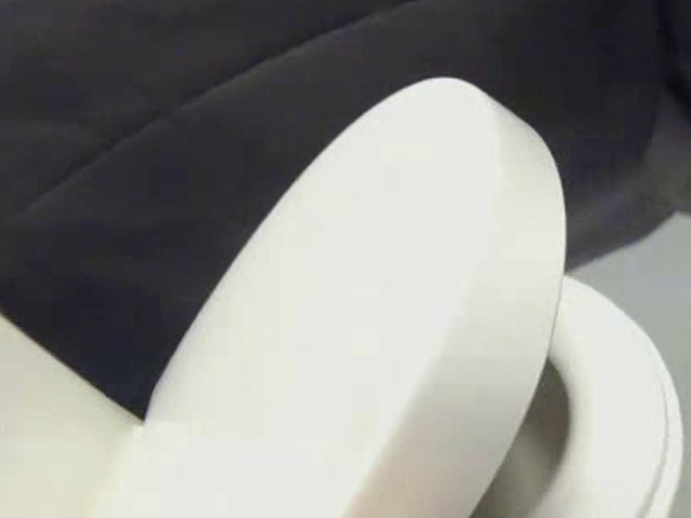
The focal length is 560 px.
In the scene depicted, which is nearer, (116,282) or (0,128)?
(0,128)

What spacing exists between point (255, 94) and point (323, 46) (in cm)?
12.5

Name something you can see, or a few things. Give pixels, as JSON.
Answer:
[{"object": "toilet lid", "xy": [350, 382]}, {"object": "toilet seat", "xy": [611, 450]}]

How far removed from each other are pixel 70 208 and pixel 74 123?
16.0cm

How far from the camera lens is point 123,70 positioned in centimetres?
73.6

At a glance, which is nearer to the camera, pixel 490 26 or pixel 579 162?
pixel 490 26

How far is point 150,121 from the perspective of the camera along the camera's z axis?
2.582 ft

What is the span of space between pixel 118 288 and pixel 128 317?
73 millimetres

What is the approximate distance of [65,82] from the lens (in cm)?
72.7

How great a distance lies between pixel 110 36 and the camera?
704 millimetres

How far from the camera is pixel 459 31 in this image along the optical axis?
772 mm

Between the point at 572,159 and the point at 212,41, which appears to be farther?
the point at 572,159

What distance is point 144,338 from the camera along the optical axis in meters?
1.005

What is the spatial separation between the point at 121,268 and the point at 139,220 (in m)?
0.108

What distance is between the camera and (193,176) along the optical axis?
33.36 inches

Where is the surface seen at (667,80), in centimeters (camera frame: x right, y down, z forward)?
(54.4, -38.8, 83.1)

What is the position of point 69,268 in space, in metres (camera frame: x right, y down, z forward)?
(-0.483, 0.002, 0.895)

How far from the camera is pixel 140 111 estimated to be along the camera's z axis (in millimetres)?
776
